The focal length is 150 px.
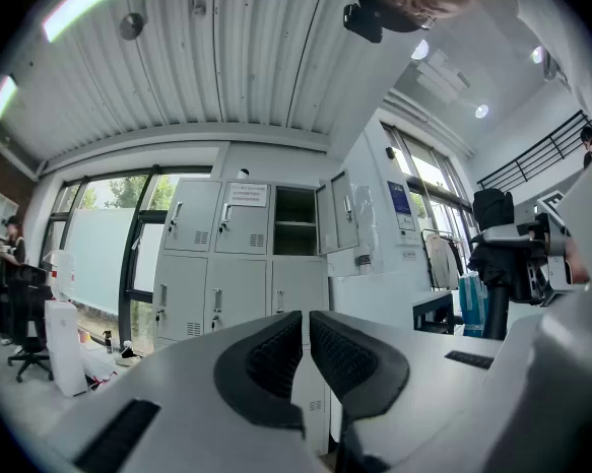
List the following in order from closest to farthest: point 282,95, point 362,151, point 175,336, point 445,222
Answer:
1. point 175,336
2. point 282,95
3. point 362,151
4. point 445,222

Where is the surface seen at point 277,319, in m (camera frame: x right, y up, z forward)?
(-0.012, -0.055, 0.094)

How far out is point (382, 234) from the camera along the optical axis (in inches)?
58.61

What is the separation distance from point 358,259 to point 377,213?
93.0 centimetres

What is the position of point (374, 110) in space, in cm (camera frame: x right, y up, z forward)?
(70.5, 117.3, 107.6)

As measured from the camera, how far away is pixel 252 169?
4.691 ft

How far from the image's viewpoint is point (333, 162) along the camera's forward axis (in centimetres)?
167.8

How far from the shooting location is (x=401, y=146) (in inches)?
112.95

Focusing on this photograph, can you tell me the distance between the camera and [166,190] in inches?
57.06

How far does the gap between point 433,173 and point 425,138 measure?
1.360 m

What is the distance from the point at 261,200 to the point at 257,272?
1.308 ft

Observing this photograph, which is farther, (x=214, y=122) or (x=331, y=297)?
(x=214, y=122)

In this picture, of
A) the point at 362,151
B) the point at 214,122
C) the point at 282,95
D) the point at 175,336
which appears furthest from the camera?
the point at 362,151

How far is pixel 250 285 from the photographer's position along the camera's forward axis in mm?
702

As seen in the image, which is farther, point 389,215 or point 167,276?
point 389,215

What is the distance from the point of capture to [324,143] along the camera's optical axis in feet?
5.225

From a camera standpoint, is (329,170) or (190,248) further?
(329,170)

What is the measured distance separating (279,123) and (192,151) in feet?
3.362

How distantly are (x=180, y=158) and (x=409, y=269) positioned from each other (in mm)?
2921

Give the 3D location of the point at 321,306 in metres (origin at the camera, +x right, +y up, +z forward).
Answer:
(0.127, -0.355, 0.732)

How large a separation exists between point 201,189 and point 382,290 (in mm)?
1177

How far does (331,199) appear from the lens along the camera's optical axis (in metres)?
0.803

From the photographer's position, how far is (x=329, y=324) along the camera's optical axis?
85mm
